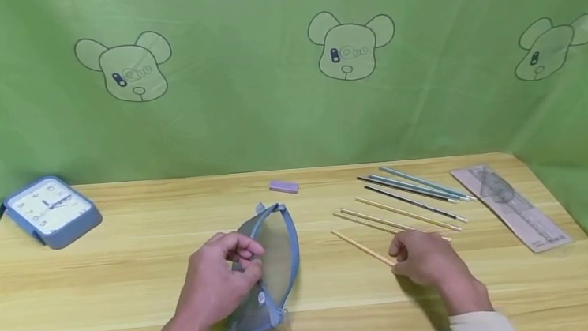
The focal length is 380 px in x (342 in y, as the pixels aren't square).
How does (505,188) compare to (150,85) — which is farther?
(505,188)

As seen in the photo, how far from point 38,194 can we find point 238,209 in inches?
14.14

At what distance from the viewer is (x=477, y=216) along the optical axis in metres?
0.682

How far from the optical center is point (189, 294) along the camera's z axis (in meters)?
0.405

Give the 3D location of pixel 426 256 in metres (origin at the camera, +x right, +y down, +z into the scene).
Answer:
(0.167, 0.128, 0.486)

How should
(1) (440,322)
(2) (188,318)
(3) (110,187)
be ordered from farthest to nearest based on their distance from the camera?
(3) (110,187), (1) (440,322), (2) (188,318)

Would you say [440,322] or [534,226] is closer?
[440,322]

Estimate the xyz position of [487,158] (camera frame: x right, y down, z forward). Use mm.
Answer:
(396, -13, 805)

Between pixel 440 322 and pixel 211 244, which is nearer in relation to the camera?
pixel 211 244

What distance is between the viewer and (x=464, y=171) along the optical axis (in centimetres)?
77.7

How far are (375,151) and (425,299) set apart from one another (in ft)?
1.094

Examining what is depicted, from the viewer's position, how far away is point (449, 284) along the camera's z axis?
17.88 inches

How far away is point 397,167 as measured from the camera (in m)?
0.786

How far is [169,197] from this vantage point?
713mm

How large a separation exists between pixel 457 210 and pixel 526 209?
12.5 centimetres

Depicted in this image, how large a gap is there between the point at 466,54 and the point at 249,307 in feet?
1.749

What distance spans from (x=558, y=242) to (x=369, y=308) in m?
0.355

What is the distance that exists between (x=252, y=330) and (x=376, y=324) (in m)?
0.178

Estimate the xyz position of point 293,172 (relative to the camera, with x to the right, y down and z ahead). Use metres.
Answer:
(-0.001, 0.017, 0.764)

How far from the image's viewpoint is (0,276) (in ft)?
1.843

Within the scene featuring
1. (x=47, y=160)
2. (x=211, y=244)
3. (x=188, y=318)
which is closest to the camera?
(x=188, y=318)

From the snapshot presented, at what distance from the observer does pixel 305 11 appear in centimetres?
53.4

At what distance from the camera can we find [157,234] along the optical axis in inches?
25.62
